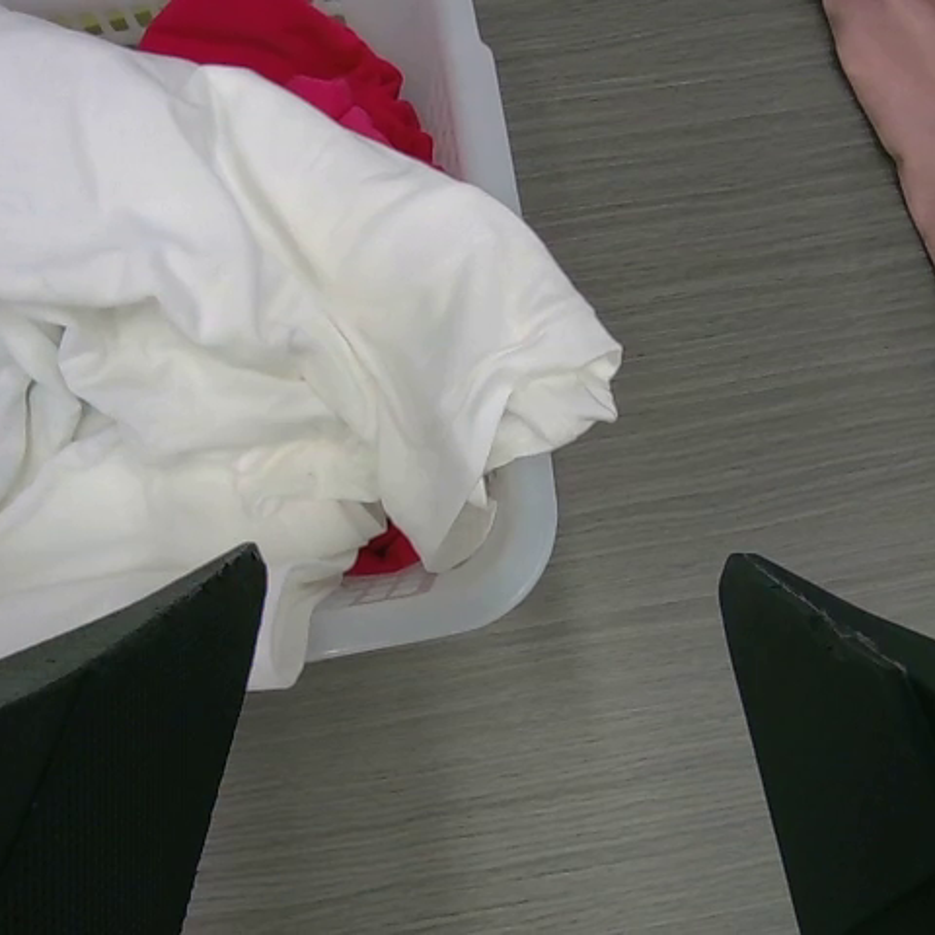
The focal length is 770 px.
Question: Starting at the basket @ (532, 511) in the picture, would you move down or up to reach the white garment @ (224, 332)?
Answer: Up

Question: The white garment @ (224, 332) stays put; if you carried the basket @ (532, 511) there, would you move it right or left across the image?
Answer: Left

